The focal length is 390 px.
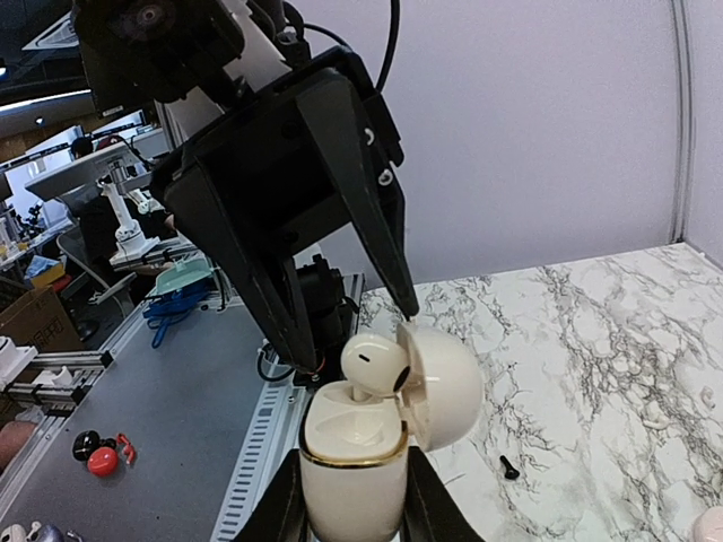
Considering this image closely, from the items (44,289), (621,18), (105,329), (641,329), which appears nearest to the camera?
(641,329)

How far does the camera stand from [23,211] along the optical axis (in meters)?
2.718

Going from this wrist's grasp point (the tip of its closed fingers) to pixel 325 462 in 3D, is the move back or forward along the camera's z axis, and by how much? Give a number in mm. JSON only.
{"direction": "back", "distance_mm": 19}

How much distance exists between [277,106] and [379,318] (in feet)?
1.755

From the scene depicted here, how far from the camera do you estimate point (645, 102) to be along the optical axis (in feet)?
1.857

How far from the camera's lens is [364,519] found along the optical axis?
72mm

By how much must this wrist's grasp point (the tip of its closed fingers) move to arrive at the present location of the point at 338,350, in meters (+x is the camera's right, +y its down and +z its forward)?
(-0.020, 0.071, 0.478)

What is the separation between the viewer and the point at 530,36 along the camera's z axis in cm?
54.8

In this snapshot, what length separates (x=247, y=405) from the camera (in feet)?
1.660

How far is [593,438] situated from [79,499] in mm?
640

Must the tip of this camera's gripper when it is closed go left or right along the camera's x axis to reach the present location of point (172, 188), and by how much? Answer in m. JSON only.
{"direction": "left", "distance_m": 0.065}

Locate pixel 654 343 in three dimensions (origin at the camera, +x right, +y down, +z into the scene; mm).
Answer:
(422, 106, 420)

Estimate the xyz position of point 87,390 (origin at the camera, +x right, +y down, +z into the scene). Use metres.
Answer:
(-0.497, 0.231, 0.593)

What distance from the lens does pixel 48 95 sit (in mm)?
3273

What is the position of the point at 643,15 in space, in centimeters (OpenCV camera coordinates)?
(56.3, -48.6, 48.9)

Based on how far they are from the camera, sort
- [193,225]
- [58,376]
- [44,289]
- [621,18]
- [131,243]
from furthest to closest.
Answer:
[44,289] > [131,243] > [58,376] > [621,18] > [193,225]

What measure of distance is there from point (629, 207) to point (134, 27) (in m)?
0.870

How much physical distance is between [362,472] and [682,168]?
36.09 inches

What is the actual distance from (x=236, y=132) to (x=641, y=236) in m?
0.876

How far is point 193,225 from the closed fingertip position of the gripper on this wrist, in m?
0.089

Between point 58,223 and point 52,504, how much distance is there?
3.458 metres

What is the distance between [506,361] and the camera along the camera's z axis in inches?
18.88

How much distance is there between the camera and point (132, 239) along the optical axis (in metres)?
1.220

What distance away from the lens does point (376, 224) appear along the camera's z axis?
0.107 meters

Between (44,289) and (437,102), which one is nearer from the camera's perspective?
(437,102)

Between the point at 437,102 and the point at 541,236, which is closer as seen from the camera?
the point at 437,102
